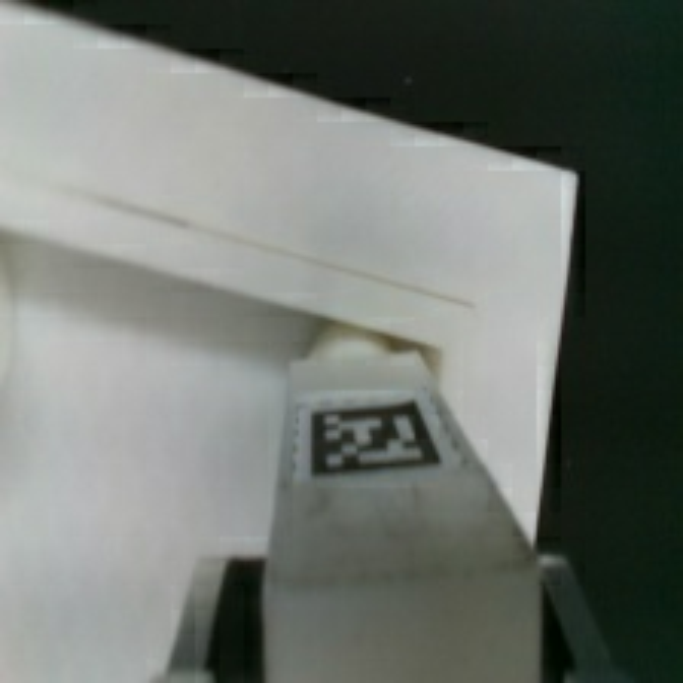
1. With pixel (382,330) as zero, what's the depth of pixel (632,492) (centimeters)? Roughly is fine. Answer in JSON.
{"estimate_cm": 3}
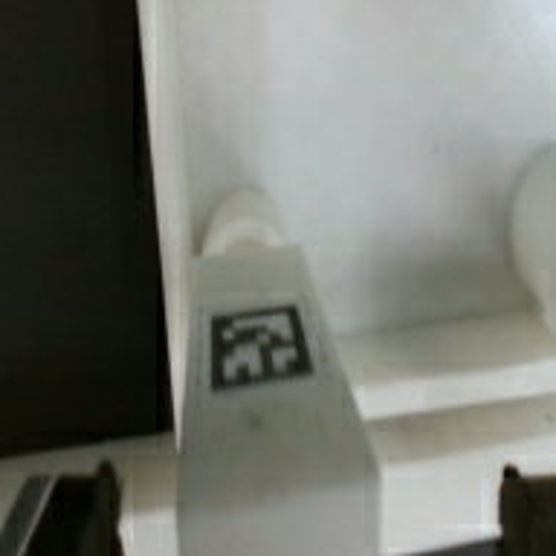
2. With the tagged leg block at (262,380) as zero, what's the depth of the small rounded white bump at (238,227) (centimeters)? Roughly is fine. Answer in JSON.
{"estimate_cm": 6}
